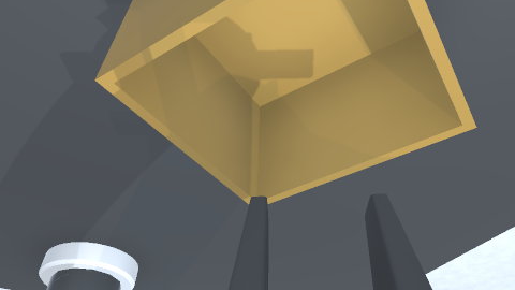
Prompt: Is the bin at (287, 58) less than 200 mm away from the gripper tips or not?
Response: Yes

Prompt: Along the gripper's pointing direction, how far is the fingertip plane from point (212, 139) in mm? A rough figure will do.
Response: 68

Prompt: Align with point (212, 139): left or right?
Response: left

